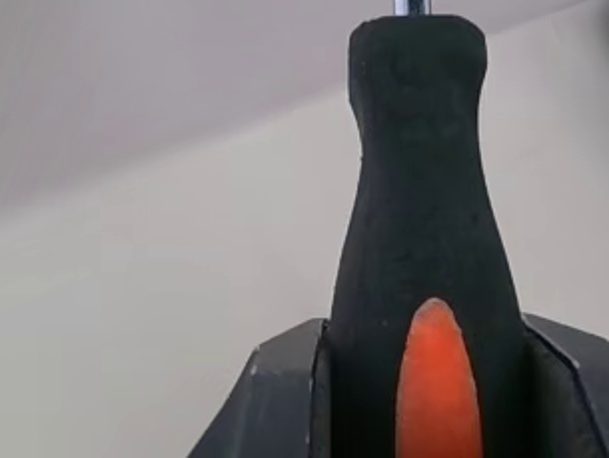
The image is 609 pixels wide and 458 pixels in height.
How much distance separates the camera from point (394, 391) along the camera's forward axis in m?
0.077

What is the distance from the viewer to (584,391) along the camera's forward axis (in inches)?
2.68

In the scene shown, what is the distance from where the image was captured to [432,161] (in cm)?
8.7

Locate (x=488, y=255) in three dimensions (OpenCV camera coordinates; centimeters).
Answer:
(2.0, 0.3, 8.3)

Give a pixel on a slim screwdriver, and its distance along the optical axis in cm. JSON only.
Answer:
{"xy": [426, 401], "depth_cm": 7.5}

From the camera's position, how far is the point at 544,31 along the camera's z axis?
31.7cm

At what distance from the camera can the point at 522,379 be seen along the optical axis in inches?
3.09

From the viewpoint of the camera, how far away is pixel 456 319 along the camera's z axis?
3.11 inches

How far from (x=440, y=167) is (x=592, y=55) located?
0.803ft

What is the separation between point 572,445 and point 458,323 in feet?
0.057

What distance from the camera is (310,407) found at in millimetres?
69

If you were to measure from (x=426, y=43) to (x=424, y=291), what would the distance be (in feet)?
0.100

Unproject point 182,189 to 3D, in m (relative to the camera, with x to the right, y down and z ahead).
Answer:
(-0.041, -0.013, 0.277)

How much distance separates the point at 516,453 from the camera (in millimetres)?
75

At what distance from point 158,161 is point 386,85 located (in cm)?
20.7
